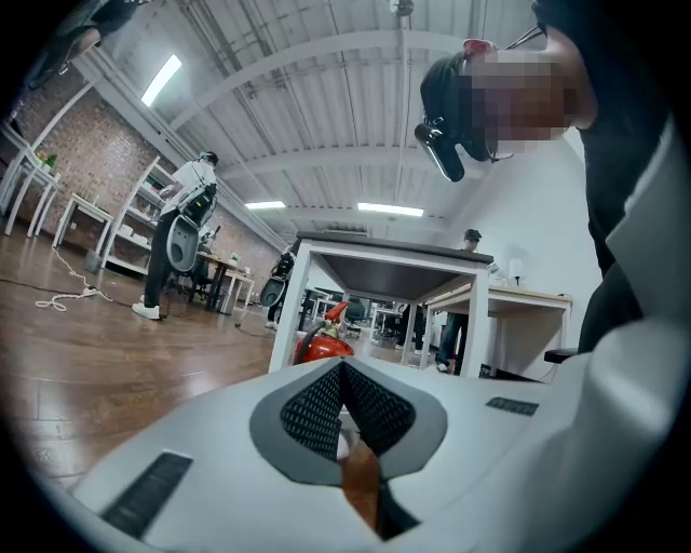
| spatial distance pixel (227, 284) to the white table leg at (289, 308) | 15.0 ft |
| Euclidean pixel (356, 185)–pixel (323, 130) | 4.2 ft |
| range pixel (341, 258) to pixel (449, 184) | 9.9 ft |
| larger camera distance the white table leg at (289, 308) or pixel (356, 185) | Pixel (356, 185) |
| camera-to-pixel (227, 284) distance | 13.2 ft |
| estimated depth of pixel (316, 156) | 7.6 ft |
| greater camera distance (pixel (341, 258), pixel (245, 138)) | Pixel (245, 138) |
| closer one (pixel (449, 184), pixel (323, 130)) | Pixel (323, 130) |
